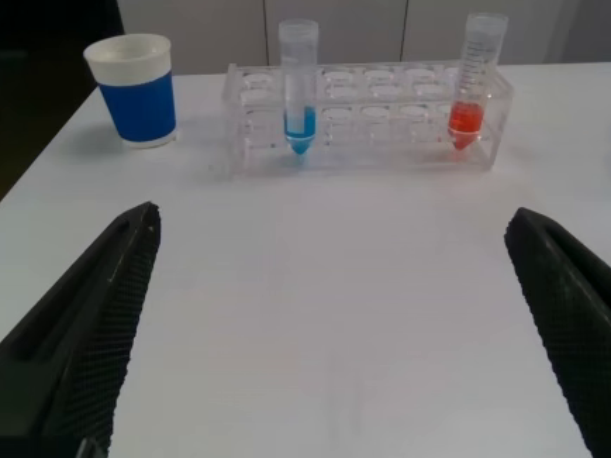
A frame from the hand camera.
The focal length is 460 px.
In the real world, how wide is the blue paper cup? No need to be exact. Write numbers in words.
Six centimetres
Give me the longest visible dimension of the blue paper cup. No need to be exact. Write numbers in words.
Eleven centimetres
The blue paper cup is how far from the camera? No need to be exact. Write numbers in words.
Forty centimetres
